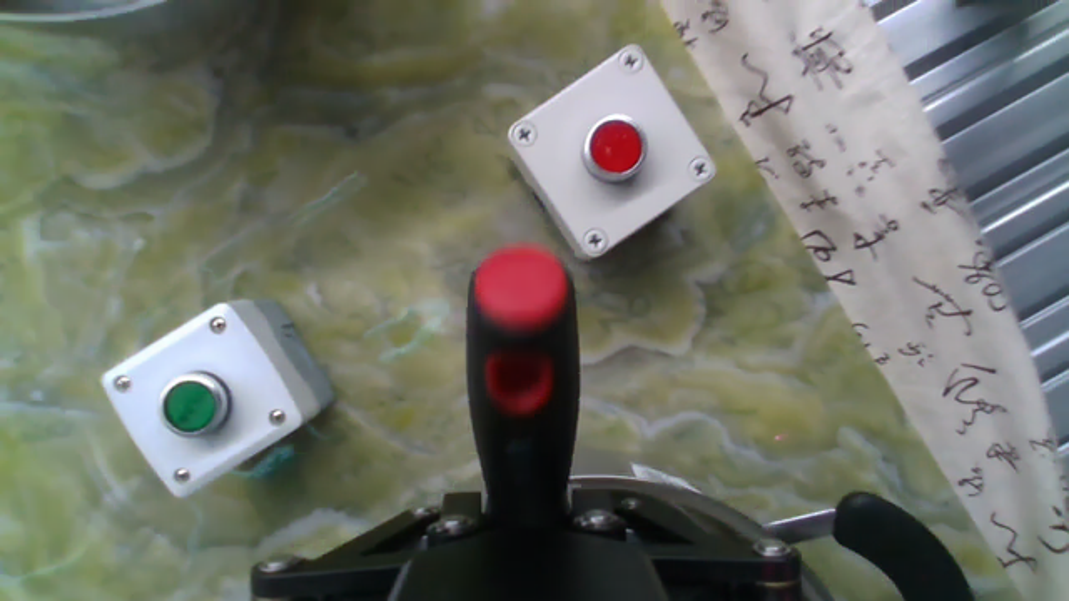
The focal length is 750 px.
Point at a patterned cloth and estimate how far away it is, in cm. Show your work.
Pixel: (869, 217)
Opposite edges: (845, 312), (980, 235)
Apparent size = sqrt((980 - 845)^2 + (312 - 235)^2) = 155 px
Physical size ≈ 8.5 cm
Depth = focal length * physical size / apparent size = 750 * 8.5 / 155 = 41.1 cm
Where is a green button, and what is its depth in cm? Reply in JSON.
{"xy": [211, 401], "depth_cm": 34.8}
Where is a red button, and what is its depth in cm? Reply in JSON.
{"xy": [613, 151], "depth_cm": 34.1}
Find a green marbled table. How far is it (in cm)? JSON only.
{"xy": [385, 199], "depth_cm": 43.0}
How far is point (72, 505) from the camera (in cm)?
42.8
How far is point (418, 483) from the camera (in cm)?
43.6
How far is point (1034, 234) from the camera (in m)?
0.451
